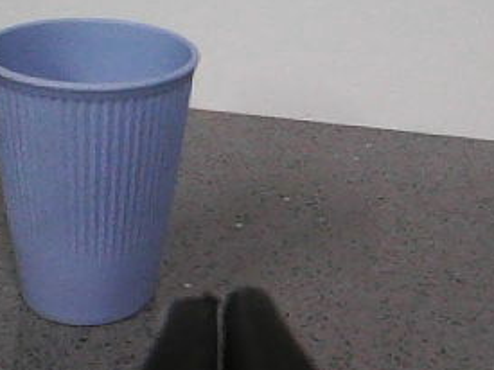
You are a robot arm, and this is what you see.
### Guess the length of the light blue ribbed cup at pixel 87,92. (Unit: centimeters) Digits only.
12.6

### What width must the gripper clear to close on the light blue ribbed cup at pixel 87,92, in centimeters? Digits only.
6.5

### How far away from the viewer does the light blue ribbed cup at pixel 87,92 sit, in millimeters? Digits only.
295

